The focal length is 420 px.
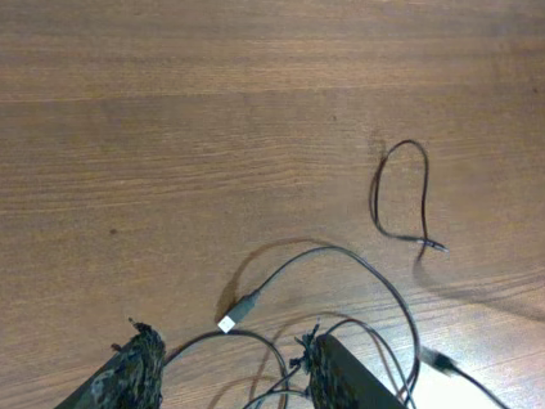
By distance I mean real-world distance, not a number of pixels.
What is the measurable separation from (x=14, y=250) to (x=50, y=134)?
4.29 inches

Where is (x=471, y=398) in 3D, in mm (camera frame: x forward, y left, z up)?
(483, -224, -219)

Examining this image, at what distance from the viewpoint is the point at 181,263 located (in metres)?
0.394

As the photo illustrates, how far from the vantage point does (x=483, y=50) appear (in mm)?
585

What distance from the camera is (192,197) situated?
408 mm

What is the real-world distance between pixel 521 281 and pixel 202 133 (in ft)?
1.417

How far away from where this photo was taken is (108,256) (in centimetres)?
37.2

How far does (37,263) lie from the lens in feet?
1.149

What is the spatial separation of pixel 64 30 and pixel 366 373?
1.423 feet

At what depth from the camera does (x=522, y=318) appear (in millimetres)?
528

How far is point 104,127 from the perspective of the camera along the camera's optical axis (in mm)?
390

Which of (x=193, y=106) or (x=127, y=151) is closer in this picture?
(x=127, y=151)

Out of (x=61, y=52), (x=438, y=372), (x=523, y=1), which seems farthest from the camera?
(x=523, y=1)

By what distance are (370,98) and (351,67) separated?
0.043 meters

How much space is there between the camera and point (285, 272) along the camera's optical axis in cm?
43.0

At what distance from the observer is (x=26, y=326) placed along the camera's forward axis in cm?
33.9

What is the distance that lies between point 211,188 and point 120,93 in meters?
0.129

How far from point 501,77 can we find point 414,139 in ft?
0.604

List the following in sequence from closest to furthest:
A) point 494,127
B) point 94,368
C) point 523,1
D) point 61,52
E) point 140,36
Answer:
point 94,368 < point 61,52 < point 140,36 < point 494,127 < point 523,1

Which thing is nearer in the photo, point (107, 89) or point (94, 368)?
point (94, 368)

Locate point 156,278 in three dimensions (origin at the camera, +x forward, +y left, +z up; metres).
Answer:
(0.383, 0.109, -0.069)

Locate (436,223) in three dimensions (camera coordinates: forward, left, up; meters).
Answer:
(0.507, -0.193, -0.022)

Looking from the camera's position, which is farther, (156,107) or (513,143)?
(513,143)
